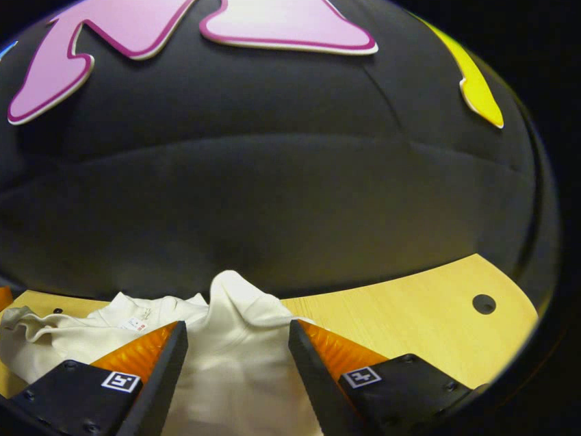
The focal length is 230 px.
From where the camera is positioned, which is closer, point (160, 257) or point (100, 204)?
point (100, 204)

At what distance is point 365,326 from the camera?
0.776 ft

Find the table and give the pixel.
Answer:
(410, 320)

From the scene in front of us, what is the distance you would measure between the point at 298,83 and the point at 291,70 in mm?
13

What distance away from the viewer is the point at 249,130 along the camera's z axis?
0.155 m

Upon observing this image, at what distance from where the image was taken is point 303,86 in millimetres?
144

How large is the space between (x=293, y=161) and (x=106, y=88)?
0.173 metres

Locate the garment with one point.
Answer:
[232,369]

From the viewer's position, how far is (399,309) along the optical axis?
0.841ft

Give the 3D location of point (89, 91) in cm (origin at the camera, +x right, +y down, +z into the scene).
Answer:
(-14.8, -12.6, 9.1)

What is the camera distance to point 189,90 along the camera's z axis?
0.125m

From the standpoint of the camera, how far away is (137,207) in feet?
0.551

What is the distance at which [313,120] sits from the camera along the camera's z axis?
0.530 ft

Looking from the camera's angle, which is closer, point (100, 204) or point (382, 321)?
point (100, 204)

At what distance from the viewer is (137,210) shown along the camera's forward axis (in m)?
0.170

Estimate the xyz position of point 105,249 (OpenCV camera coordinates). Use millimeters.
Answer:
(-217, 41, 190)

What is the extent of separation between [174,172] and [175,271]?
0.146m

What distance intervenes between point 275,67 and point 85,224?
25.8 centimetres

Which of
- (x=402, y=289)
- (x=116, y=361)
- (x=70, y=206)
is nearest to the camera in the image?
(x=116, y=361)
